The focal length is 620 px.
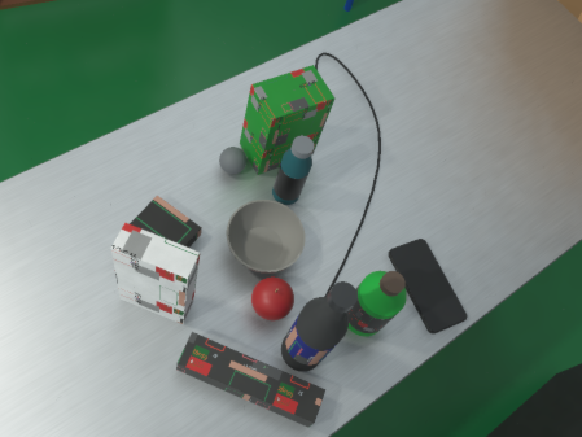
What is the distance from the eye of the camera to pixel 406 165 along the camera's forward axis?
1.054 m

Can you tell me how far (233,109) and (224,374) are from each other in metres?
0.449

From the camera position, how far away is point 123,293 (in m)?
0.836

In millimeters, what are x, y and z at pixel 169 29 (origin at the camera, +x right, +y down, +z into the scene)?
(-448, -696, 2278)

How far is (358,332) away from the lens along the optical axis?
895mm

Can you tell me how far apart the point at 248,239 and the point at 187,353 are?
203mm

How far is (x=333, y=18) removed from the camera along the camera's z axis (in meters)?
2.452

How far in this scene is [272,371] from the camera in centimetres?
81.9

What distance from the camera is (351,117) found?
3.539 ft

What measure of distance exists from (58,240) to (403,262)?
51.1cm

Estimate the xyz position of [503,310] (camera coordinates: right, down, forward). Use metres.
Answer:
(0.678, 0.294, 2.011)

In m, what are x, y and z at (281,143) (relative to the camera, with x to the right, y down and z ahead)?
(-0.014, -0.113, 0.935)

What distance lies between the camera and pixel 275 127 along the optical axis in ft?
2.895

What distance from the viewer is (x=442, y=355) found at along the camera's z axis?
190.4 cm

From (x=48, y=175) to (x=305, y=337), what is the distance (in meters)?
0.466

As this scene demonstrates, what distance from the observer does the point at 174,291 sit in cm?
75.9
